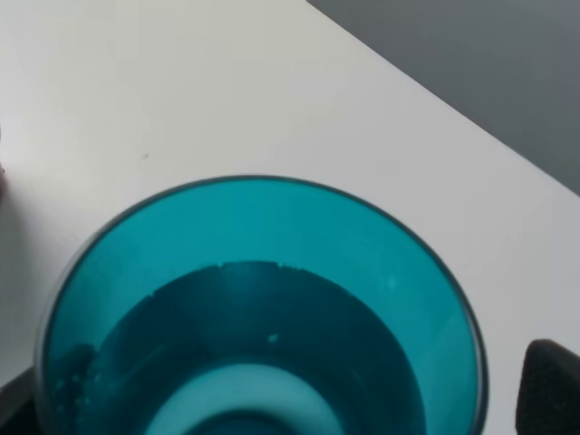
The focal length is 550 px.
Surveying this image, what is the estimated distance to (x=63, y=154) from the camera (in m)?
0.243

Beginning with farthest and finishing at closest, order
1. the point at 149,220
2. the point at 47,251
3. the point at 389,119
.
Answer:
the point at 389,119
the point at 47,251
the point at 149,220

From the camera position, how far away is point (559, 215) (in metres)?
0.265

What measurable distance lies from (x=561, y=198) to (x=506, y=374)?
11.1cm

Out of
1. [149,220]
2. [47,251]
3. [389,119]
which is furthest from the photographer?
[389,119]

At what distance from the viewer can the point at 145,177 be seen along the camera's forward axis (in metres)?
0.239

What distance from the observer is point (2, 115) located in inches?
9.96

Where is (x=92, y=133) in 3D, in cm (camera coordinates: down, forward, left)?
(-3.9, 25.3, 9.1)

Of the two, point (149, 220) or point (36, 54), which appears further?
point (36, 54)

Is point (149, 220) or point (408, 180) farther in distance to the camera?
point (408, 180)

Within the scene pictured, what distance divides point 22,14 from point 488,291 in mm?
271

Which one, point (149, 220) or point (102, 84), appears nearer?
point (149, 220)

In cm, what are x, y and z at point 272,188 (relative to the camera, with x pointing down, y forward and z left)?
(-0.6, 11.2, 0.4)

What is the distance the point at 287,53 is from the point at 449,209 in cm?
13.1

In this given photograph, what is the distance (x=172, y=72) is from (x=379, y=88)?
0.371 ft

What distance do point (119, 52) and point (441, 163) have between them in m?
0.175

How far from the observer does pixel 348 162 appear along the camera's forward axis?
26.6cm

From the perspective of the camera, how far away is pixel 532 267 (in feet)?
0.786

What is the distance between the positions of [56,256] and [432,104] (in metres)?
0.209

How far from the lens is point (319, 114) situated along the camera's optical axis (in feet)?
0.940

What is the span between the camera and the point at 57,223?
0.718 ft

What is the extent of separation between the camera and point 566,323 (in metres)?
0.221

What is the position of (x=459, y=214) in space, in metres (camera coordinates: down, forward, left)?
(-0.002, 0.255, -0.077)
